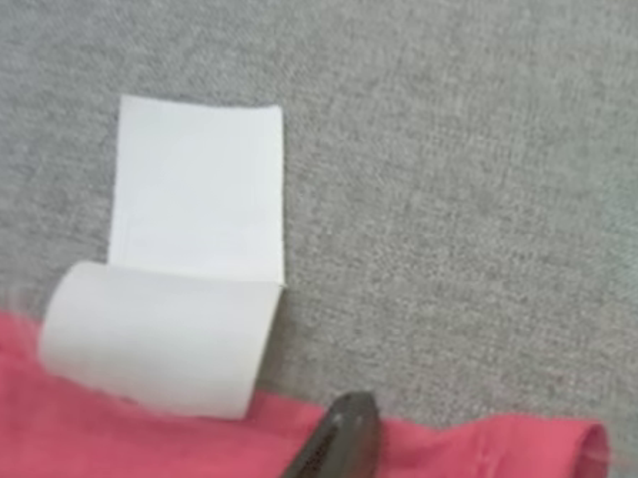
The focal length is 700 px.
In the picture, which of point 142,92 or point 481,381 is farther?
point 142,92

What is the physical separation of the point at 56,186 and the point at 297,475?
2.63 inches

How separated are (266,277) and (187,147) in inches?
1.15

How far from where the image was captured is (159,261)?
0.117m

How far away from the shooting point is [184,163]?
5.07 inches

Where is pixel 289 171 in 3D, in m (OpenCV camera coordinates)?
(-0.004, -0.011, 0.128)

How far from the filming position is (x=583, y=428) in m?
0.092

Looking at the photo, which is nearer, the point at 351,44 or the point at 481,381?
the point at 481,381

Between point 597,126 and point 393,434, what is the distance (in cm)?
7.2

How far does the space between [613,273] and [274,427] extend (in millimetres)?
60

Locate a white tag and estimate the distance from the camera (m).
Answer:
[184,254], 0.118 m

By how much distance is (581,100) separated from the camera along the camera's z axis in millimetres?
134

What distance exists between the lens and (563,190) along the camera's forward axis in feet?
0.400

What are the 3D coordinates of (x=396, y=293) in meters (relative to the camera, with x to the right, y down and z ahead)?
(0.012, 0.008, 0.113)

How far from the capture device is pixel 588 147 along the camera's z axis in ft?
0.418

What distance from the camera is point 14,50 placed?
0.148 meters

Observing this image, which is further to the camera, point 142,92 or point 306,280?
point 142,92

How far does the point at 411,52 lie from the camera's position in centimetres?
14.4
